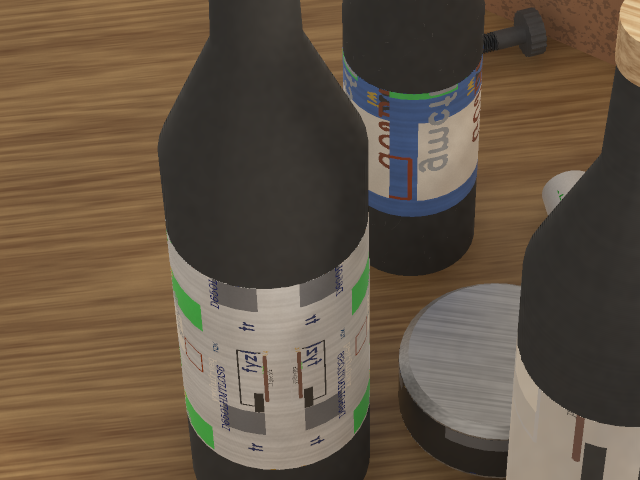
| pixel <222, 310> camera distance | 761 millimeters |
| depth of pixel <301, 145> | 713 millimeters |
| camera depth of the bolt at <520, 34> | 1035 millimeters |
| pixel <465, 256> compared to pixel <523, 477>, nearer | Pixel <523, 477> |
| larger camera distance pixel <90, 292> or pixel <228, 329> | Pixel <90, 292> |
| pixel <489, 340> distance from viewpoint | 877 millimeters |
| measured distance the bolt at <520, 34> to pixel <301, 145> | 347 millimeters |
